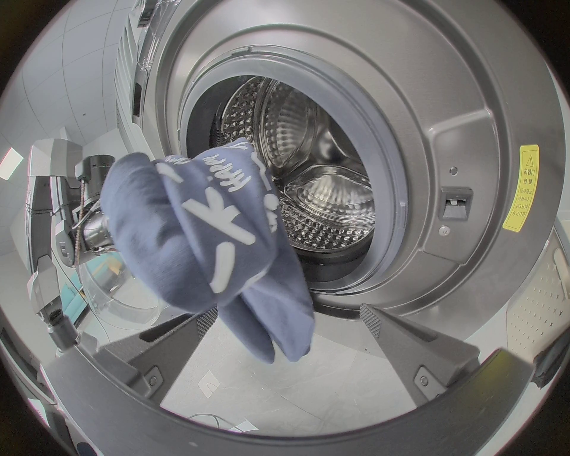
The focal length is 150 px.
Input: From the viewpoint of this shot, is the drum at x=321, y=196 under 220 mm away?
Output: No
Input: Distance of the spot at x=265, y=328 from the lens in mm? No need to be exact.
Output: 186
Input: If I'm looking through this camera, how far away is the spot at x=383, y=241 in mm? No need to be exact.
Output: 113
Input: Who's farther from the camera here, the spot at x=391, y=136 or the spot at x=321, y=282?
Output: spot at x=321, y=282
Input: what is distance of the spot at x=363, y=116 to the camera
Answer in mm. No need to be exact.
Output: 69
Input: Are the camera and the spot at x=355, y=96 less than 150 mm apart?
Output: Yes
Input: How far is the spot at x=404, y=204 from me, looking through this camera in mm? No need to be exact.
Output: 84
